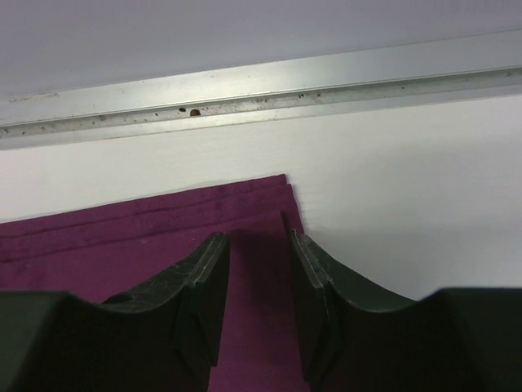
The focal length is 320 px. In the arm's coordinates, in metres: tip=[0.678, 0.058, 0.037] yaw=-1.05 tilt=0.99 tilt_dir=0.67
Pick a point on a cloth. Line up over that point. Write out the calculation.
Cloth: at (95, 252)
Where the gripper would land: (259, 234)
Error right in the picture ≈ -0.094 m
Error up in the picture ≈ -0.012 m
Picture right, in the arm's axes = (cos(yaw), sin(yaw)) = (cos(-1.05), sin(-1.05)) = (0.498, -0.867)
Picture up, in the arm's axes = (-sin(yaw), cos(yaw)) = (0.867, 0.498)
Move = error right × picture right + error up × picture up = -0.094 × (0.498, -0.867) + (-0.012) × (0.867, 0.498) = (-0.057, 0.076) m
New position = tip + move = (0.678, 0.058) + (-0.057, 0.076) = (0.621, 0.134) m
Distance to move = √((-0.057)² + 0.076²) = 0.095 m
Lined up to begin with (within 0.02 m)? 0.095 ≥ 0.02, so no
